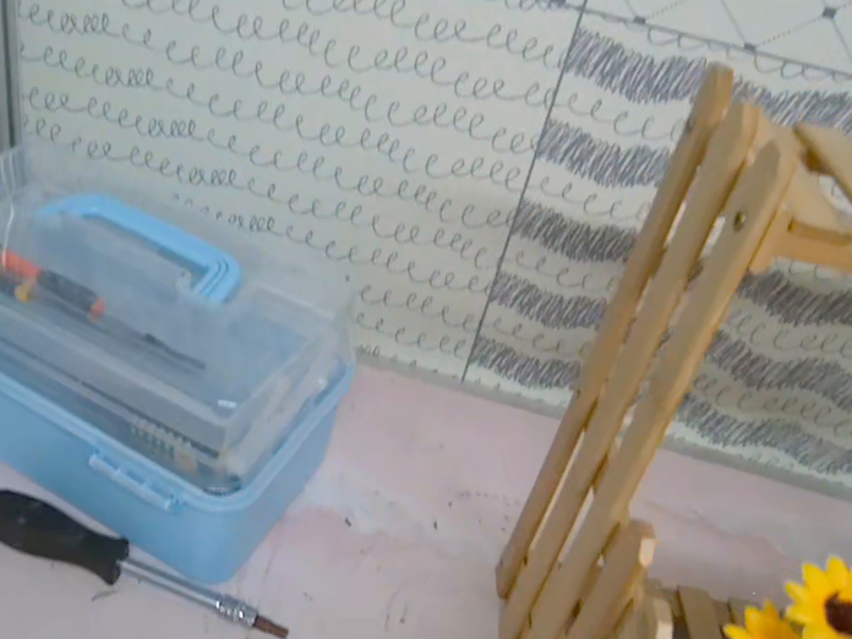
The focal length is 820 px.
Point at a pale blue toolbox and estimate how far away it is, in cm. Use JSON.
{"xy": [124, 343], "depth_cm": 45.9}
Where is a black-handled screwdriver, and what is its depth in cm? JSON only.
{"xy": [17, 522], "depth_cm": 44.4}
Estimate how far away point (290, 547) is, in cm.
48.9
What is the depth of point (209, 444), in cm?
41.6
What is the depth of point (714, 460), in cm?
64.5
